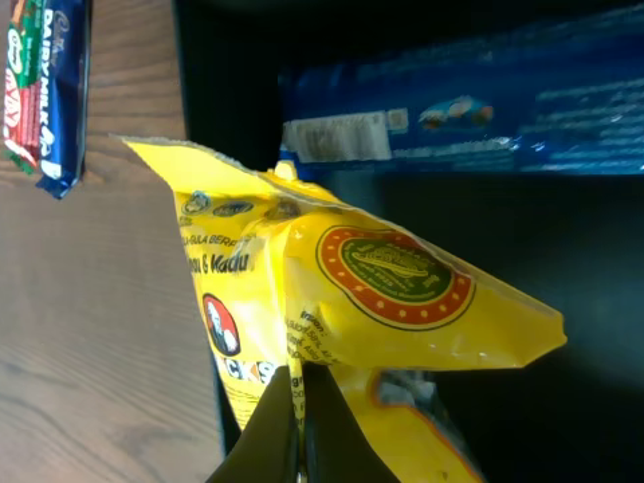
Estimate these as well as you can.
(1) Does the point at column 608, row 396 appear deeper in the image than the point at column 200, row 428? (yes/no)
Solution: no
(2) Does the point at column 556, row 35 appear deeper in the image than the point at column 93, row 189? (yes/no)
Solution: no
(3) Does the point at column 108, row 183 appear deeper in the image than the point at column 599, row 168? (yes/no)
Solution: yes
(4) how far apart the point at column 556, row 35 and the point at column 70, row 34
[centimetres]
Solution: My estimate is 27.7cm.
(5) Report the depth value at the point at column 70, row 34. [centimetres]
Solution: 26.5cm from the camera.
